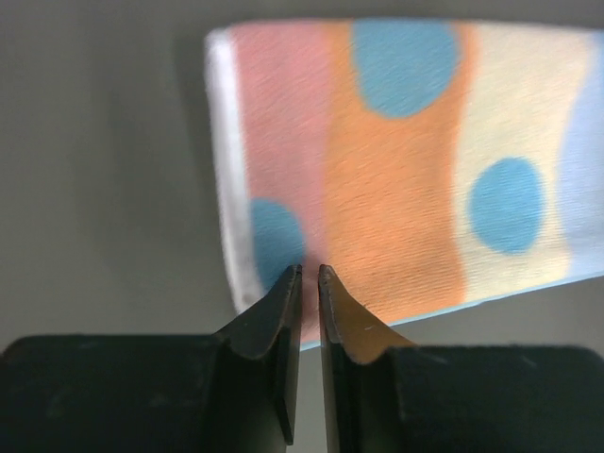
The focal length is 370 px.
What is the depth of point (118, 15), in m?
0.123
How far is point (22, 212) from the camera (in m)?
0.126
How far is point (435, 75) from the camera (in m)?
0.140
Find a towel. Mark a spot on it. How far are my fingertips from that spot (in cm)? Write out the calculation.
Where the fingertips would meet: pixel (309, 274), depth: about 14.9 cm
Towel: pixel (406, 159), depth: about 14.9 cm
Ahead = object depth - fingertip depth = 14.9 - 14.9 = 0.0 cm
Right of the fingertips: about 3.9 cm
Down from the fingertips: about -4.6 cm
Distance = sqrt(ahead^2 + right^2 + down^2) = sqrt(0.0^2 + 3.9^2 + (-4.6)^2) = 6.0 cm
